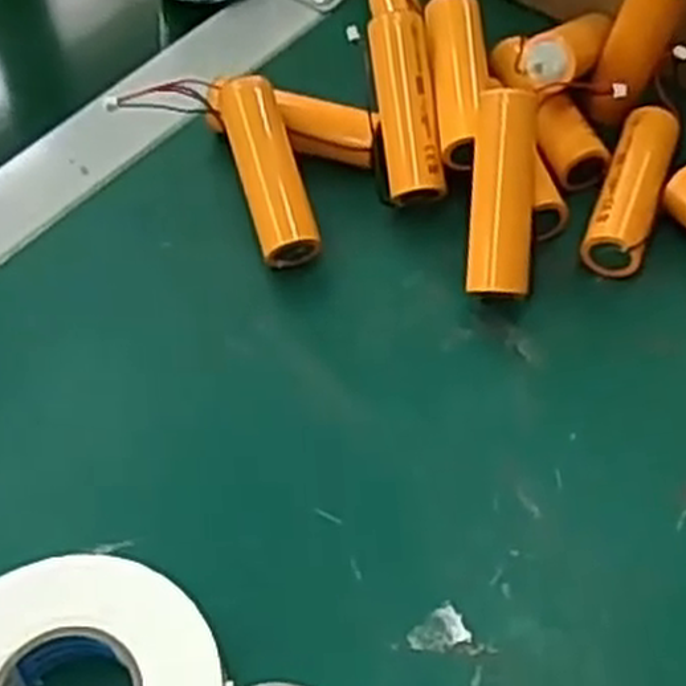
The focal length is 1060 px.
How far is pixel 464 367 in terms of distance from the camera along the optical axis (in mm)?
374

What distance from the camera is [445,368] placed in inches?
14.75

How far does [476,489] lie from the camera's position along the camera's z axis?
346mm

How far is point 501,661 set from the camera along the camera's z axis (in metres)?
0.314

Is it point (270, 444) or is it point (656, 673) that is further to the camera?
point (270, 444)

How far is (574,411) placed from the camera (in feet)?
1.185

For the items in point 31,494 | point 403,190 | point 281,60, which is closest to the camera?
point 31,494

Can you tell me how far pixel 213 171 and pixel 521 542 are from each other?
0.196 metres

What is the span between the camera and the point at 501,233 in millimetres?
376

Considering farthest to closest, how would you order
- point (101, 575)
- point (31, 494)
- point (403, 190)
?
point (403, 190)
point (31, 494)
point (101, 575)

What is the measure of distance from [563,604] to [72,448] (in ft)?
0.562

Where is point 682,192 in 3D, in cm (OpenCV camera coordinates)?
(12.7, -5.6, 39.5)

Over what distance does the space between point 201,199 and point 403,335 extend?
4.08 inches

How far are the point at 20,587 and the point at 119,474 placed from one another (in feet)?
0.197

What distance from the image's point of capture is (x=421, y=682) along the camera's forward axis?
31.1cm

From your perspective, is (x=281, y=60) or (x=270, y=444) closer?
(x=270, y=444)

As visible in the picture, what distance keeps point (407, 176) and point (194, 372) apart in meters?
0.109

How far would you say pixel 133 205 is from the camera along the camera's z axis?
0.426 m

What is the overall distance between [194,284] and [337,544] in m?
0.123

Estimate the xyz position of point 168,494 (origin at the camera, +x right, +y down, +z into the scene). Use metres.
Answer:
(-0.057, 0.050, 0.350)

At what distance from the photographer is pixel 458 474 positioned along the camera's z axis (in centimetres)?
35.0

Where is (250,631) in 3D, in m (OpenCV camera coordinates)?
(-0.027, 0.086, 0.315)

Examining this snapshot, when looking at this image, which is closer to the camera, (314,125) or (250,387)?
(250,387)
